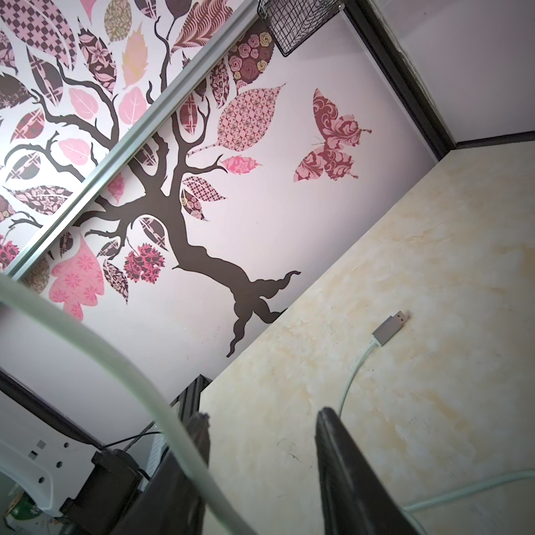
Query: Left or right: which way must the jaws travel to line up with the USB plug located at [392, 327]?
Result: The answer is right.
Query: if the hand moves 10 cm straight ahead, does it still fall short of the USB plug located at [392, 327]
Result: yes
